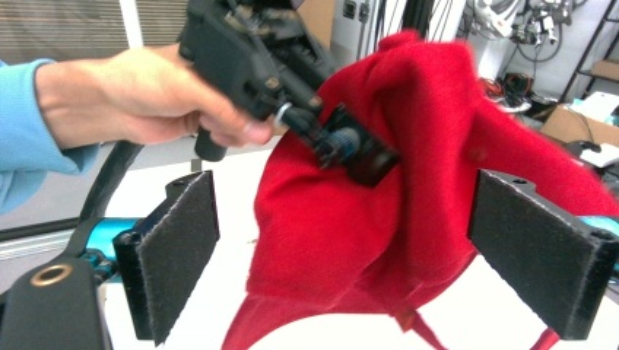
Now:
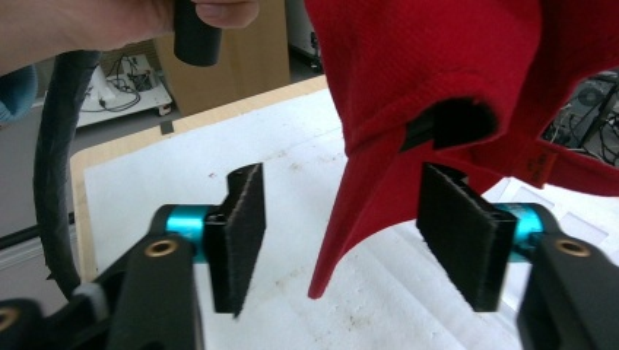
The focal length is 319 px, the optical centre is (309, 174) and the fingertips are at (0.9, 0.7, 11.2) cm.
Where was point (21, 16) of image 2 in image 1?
[98, 123]
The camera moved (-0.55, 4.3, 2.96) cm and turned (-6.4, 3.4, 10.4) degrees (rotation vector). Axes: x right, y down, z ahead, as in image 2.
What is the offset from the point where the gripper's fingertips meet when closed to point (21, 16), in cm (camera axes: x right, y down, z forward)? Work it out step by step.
Match in image 1: (98, 123)
Lens distortion: small
With the camera's turn undone = (98, 123) rotated by (6.4, -3.4, -10.4) degrees = (56, 126)
Parallax in y = 126 − 16 = 110 px
Pixels from centre = 126 − 174 = -48 px
Depth = (focal length × move down − pixels from centre × move ahead) / parallax = (319 × 4.3 − (-48) × 2.96) / 110 = (1371.7 − (-142.08)) / 110 = 1513.78 / 110 = 13.8 cm
Right of the camera = (x − centre x) × depth / focal length = (21 − 309) × 13.8 / 319 = -12.5 cm
Down from the camera = (y − centre y) × depth / focal length = (16 − 174) × 13.8 / 319 = -6.8 cm
Offset = (right, down, depth) − fingertips = (-12.5, -6.8, 13.8) − (0.9, 0.7, 11.2) = (-13.4, -7.5, 2.6) cm
Would closing now pinch that exact spot? no
